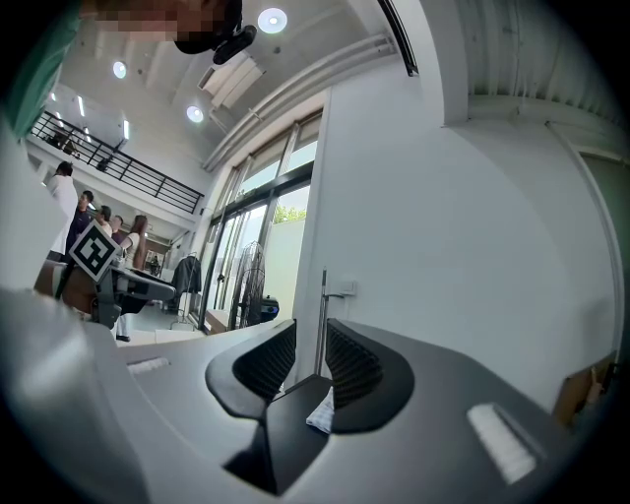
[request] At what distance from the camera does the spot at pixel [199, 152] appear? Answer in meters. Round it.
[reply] 3.4 m.
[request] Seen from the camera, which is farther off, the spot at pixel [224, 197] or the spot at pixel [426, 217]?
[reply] The spot at pixel [224, 197].
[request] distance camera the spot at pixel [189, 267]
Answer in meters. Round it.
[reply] 2.3 m.
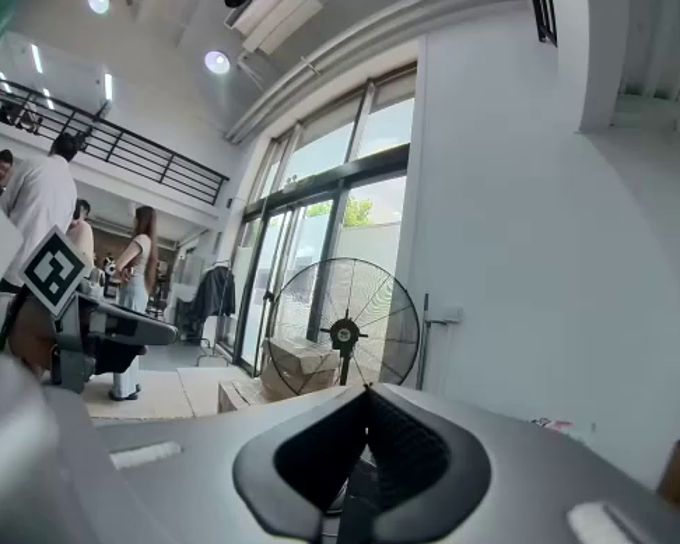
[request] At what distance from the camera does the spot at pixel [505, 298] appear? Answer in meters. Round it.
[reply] 0.8 m.
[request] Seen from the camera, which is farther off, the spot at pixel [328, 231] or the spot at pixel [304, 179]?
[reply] The spot at pixel [304, 179].
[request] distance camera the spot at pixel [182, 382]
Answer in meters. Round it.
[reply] 2.0 m.
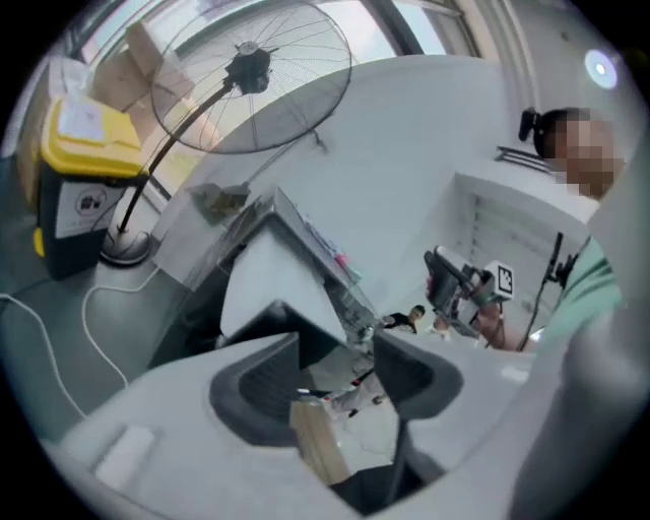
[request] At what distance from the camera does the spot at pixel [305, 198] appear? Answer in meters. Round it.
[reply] 0.9 m.
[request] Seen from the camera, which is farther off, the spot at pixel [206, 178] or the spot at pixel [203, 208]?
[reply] The spot at pixel [206, 178].
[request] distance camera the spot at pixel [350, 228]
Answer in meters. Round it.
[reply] 1.1 m.
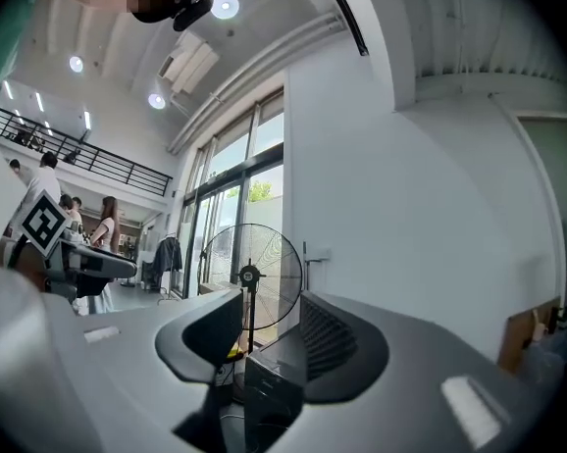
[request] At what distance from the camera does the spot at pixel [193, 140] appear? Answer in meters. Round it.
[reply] 3.4 m.
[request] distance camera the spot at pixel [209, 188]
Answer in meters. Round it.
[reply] 2.7 m.
